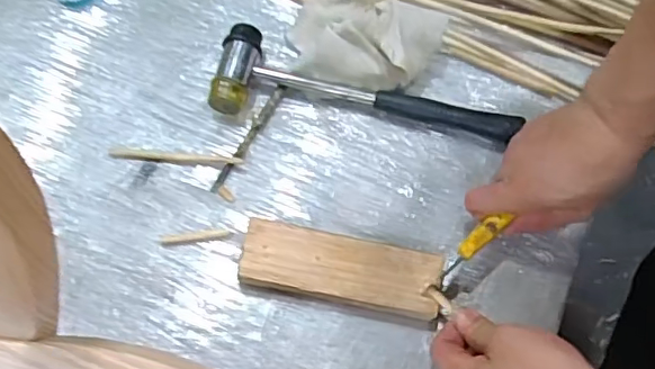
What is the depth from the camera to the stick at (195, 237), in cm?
53.0
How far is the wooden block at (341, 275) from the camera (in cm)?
50.8
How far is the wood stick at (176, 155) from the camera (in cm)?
55.9
